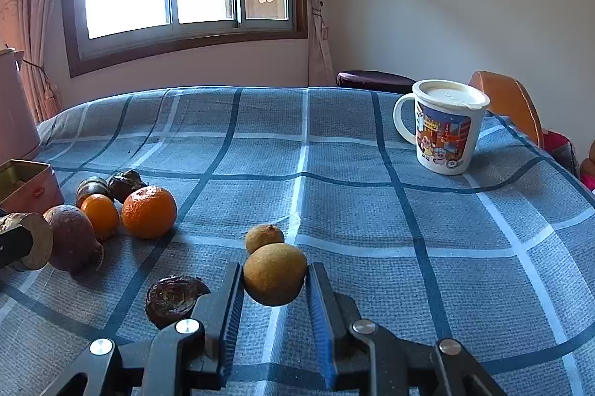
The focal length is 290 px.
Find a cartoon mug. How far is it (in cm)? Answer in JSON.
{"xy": [451, 111], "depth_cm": 25.6}
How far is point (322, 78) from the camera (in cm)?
227.3
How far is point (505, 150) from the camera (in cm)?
27.5
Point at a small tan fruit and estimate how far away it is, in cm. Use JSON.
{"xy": [275, 270], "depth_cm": 10.9}
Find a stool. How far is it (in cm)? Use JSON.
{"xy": [356, 79], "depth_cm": 181.0}
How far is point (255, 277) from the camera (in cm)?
11.0
